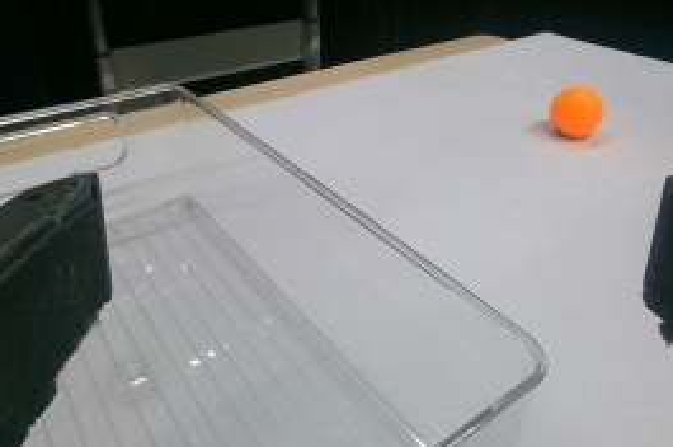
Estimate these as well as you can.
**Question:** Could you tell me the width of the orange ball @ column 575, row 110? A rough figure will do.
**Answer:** My estimate is 4 centimetres.

